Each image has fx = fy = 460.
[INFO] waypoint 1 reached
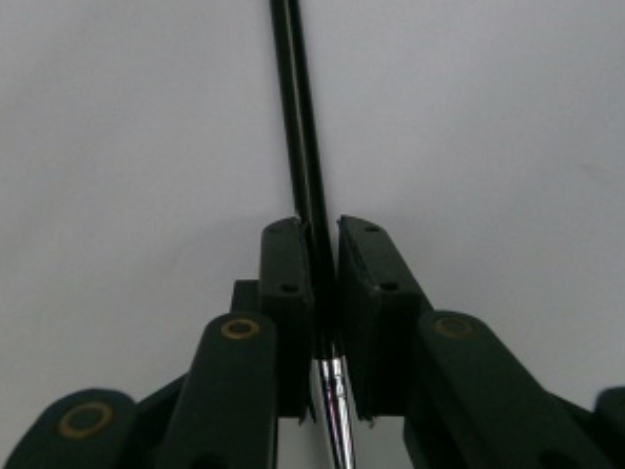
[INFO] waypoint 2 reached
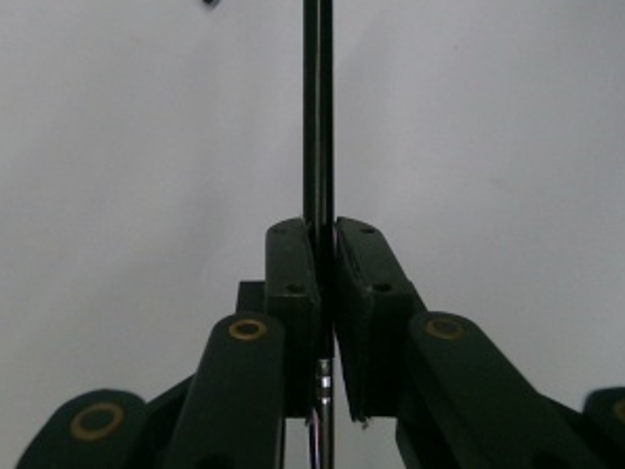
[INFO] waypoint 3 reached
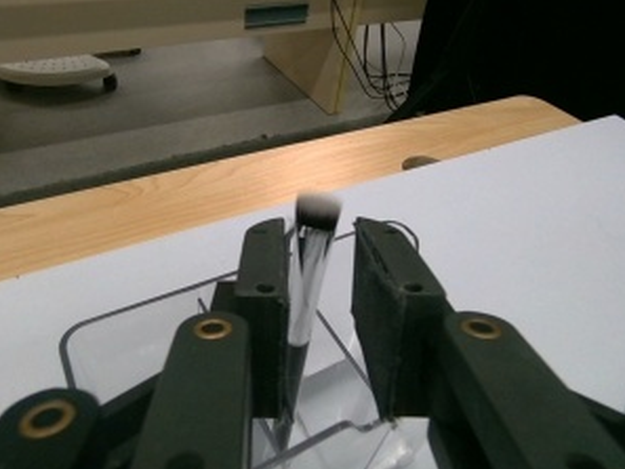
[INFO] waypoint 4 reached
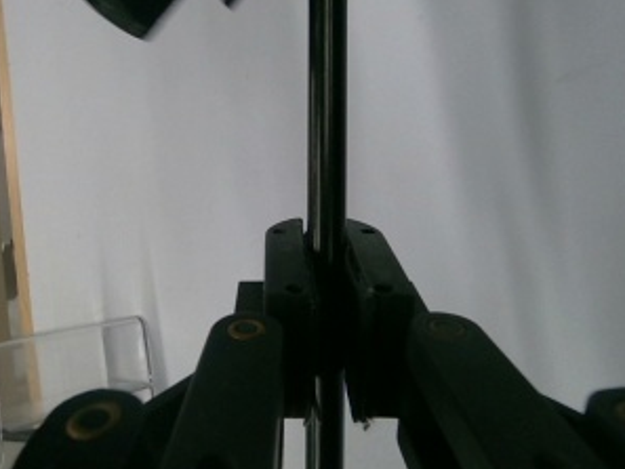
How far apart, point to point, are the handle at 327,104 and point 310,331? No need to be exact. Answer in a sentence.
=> The Euclidean distance from the handle at 327,104 to point 310,331 measures 4 cm.
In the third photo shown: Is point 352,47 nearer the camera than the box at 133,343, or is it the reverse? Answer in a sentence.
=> Between point 352,47 and the box at 133,343, the one closer to the camera is the box at 133,343.
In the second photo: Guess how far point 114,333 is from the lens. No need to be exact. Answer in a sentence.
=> Seen from the camera, point 114,333 lies at a depth of 14 cm.
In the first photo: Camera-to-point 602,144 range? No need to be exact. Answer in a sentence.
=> The distance from the camera to point 602,144 is 12 cm.
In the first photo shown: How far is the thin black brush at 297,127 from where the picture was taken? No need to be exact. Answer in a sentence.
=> The z-distance from the camera to the thin black brush at 297,127 is 11 cm.
